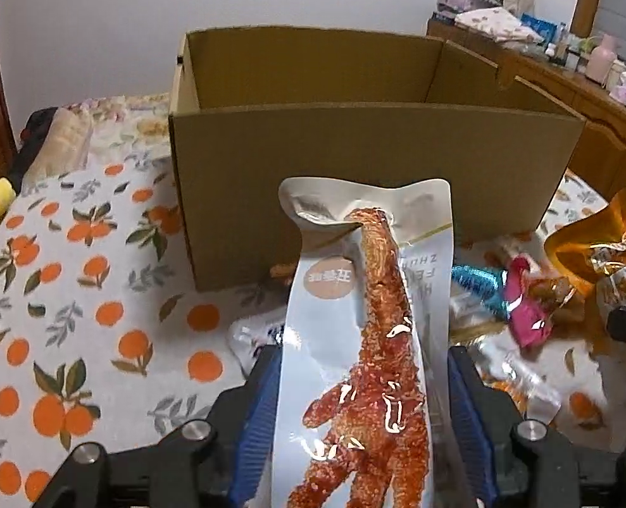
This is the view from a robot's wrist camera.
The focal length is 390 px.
Question: What distance is point (326, 392) from the camera at (metres)?
Answer: 0.109 metres.

Question: depth of point (550, 346)
[metres]
Answer: 0.227 metres.

Question: depth from camera for point (600, 88)
[metres]
Answer: 1.198 metres.

Question: How far from the camera would you say point (462, 11) is (metres)?
Answer: 1.728 metres.

Question: Guess how far point (568, 206) is from the lens. [metres]
Answer: 0.371 metres.

Question: please estimate depth for point (244, 118)
[metres]
Answer: 0.176 metres.

Question: How far away does point (128, 150) sit from the point where this was shot (metres)?
Answer: 0.936 metres.

